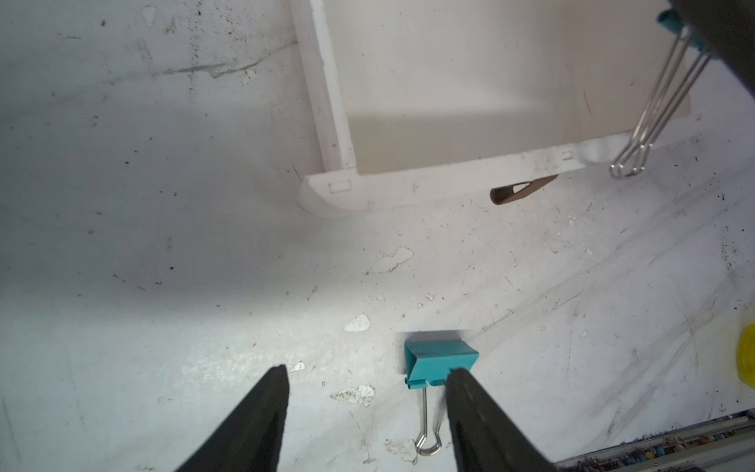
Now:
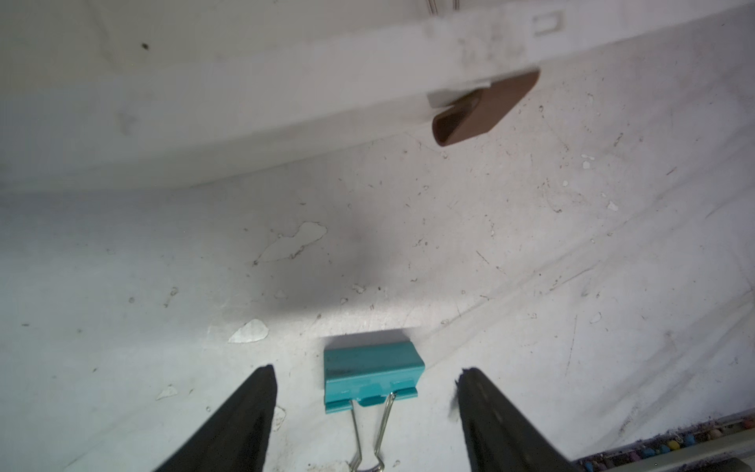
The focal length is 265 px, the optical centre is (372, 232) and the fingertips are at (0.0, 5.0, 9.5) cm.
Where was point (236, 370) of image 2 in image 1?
[346, 353]
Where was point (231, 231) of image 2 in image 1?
[355, 250]
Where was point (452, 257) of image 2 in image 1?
[490, 279]
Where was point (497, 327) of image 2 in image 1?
[518, 335]
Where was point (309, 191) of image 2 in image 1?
[404, 226]
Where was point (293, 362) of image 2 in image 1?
[384, 350]
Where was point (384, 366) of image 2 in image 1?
[452, 353]
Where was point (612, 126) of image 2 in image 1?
[585, 198]
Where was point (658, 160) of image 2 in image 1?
[614, 222]
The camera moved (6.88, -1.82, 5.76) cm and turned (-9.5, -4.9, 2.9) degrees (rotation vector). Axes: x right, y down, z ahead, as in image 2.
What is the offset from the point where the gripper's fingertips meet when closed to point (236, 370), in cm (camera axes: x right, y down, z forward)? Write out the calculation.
Match in image 1: (346, 353)
Lens distortion: small
With the camera's turn undone = (346, 353) rotated by (9.5, 4.9, -2.9) degrees = (374, 303)
Disparity in x = 374 − 236 = 138 px
Pixels from centre = 374 − 372 = 2 px
Depth = (focal length × move right − pixels from centre × move ahead) / disparity = (265 × 6.88 − 2 × 5.76) / 138 = (1823.2 − 11.52) / 138 = 1811.68 / 138 = 13.1 cm
Right of the camera ≈ -6.7 cm
Down from the camera ≈ 6.4 cm
From the fingertips = (right, down, depth) − fingertips = (-6.7, 6.4, 13.1) − (0.0, 5.0, 9.5) = (-6.7, 1.4, 3.6) cm
Would closing now pinch that exact spot? no
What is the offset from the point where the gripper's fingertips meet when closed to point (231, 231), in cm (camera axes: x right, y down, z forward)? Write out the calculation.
Match in image 1: (355, 250)
Lens distortion: small
With the camera's turn undone = (355, 250) rotated by (9.5, 4.9, -2.9) degrees = (378, 206)
Disparity in x = 378 − 231 = 147 px
Pixels from centre = 378 − 372 = 6 px
Depth = (focal length × move right − pixels from centre × move ahead) / disparity = (265 × 6.88 − 6 × 5.76) / 147 = (1823.2 − 34.56) / 147 = 1788.64 / 147 = 12.2 cm
Right of the camera = (x − centre x) × depth / focal length = (231 − 372) × 12.2 / 265 = -6.5 cm
Down from the camera = (y − centre y) × depth / focal length = (231 − 232) × 12.2 / 265 = 0.0 cm
From the fingertips = (right, down, depth) − fingertips = (-6.5, 0.0, 12.2) − (0.0, 5.0, 9.5) = (-6.5, -5.0, 2.7) cm
Would closing now pinch that exact spot? no
